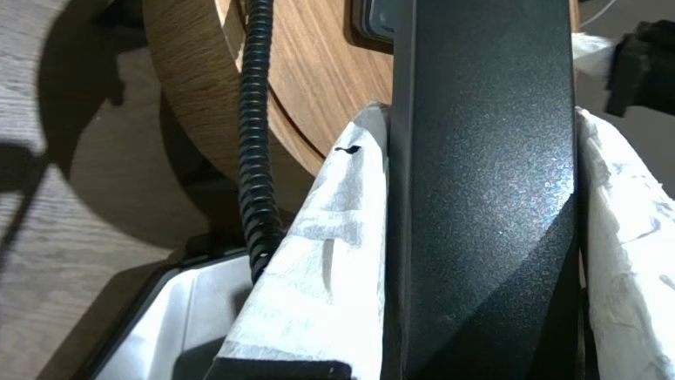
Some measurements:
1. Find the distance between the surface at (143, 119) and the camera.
Around 96.7 centimetres.
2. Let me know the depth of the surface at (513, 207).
Around 9.5 centimetres.
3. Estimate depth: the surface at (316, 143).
Around 41.0 centimetres.
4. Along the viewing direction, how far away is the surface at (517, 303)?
Around 9.0 centimetres.
